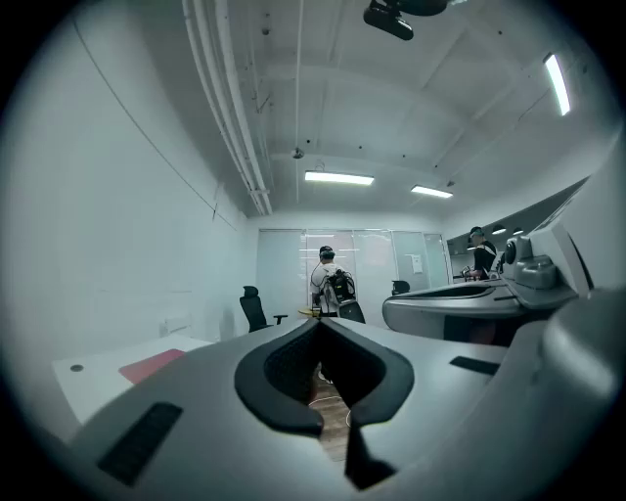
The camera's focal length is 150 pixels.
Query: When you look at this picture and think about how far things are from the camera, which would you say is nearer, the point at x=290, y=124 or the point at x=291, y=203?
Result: The point at x=290, y=124.
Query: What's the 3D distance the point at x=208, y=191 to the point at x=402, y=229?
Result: 4.2m.
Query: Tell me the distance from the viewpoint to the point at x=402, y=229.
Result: 3.6m.
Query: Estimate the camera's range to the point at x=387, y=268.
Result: 3.3m.
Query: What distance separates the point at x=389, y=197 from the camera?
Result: 3.8m.
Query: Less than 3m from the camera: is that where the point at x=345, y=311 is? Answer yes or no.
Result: Yes.
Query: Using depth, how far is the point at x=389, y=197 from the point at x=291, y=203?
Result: 2.7m.
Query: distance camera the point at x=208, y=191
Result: 1.5m.
